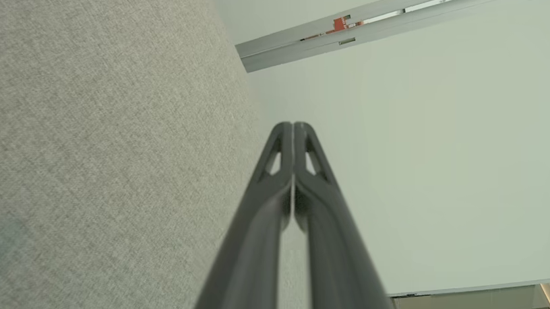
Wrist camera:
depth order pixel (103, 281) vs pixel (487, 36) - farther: Pixel (487, 36).
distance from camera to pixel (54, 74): 6.3 inches.
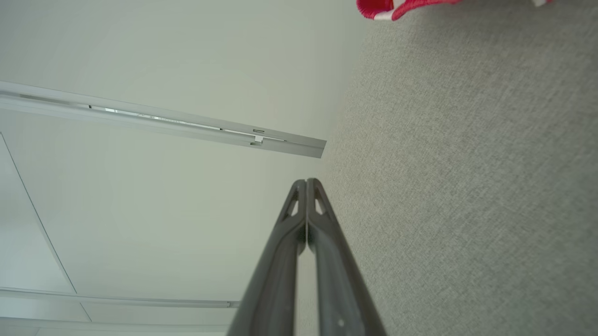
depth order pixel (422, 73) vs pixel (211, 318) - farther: Pixel (211, 318).
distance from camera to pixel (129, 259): 40.6 inches.
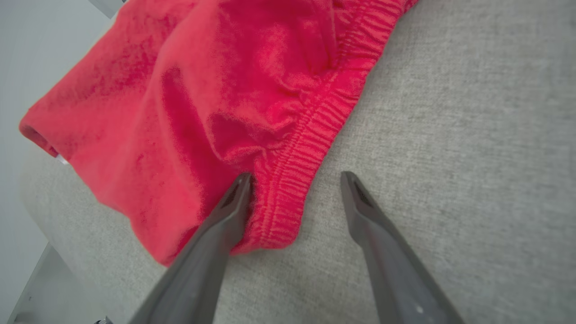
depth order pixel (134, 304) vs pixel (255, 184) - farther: Pixel (134, 304).
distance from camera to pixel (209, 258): 2.6 inches.
